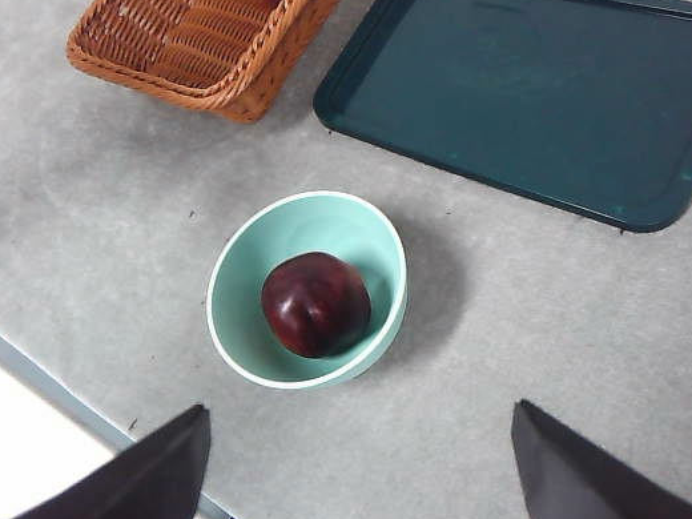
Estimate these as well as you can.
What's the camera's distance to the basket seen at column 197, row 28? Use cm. 54.2 cm.
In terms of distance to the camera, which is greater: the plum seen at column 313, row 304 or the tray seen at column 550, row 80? The tray.
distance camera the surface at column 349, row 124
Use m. 0.441 m.
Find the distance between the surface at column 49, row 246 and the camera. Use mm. 498 mm.
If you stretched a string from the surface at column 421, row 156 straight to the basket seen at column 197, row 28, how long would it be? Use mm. 264 mm.
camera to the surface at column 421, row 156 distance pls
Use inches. 16.0 in.
